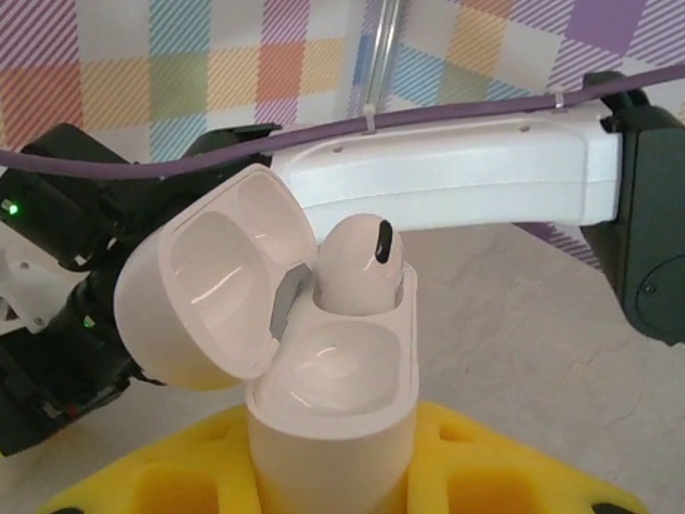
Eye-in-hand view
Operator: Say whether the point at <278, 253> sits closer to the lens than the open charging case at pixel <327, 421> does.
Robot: No
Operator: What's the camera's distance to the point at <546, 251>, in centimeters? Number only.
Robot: 79.6
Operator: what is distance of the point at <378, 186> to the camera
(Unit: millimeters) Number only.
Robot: 297
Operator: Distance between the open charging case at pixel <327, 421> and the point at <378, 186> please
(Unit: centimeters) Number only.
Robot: 24.0
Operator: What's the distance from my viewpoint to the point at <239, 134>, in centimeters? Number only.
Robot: 33.1
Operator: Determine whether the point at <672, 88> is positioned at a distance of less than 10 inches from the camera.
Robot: No
